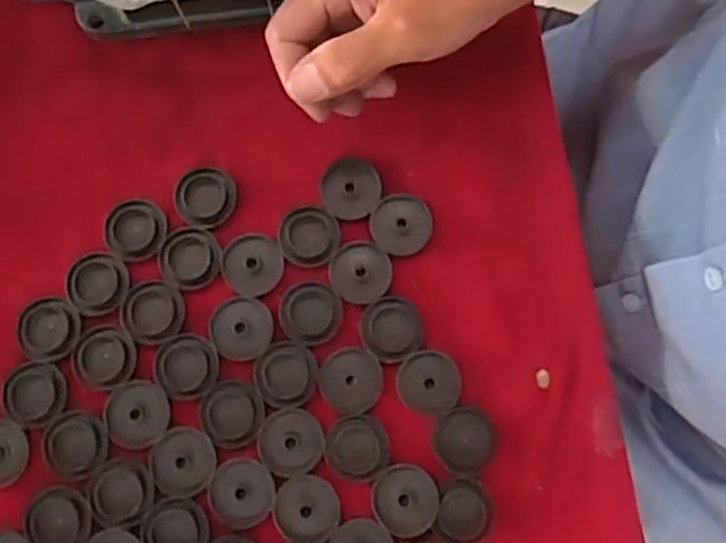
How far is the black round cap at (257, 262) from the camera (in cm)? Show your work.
Opposite edges: (253, 234), (253, 298)
Actual size: about 3.4 cm
Size in pixels = 298 - 234 = 64 px
Focal length: about 730 px
Depth = focal length * actual size / size in pixels = 730 * 3.4 / 64 = 38.8 cm
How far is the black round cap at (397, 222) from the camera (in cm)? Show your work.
Opposite edges: (368, 226), (433, 226)
Actual size: about 3.5 cm
Size in pixels = 433 - 368 = 65 px
Depth = focal length * actual size / size in pixels = 730 * 3.5 / 65 = 39.3 cm
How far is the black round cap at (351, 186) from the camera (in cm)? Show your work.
Opposite edges: (351, 157), (351, 222)
Actual size: about 3.6 cm
Size in pixels = 222 - 157 = 65 px
Depth = focal length * actual size / size in pixels = 730 * 3.6 / 65 = 40.4 cm
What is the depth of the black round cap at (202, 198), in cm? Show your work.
Opposite edges: (174, 197), (238, 197)
Actual size: about 3.4 cm
Size in pixels = 238 - 174 = 64 px
Depth = focal length * actual size / size in pixels = 730 * 3.4 / 64 = 38.8 cm
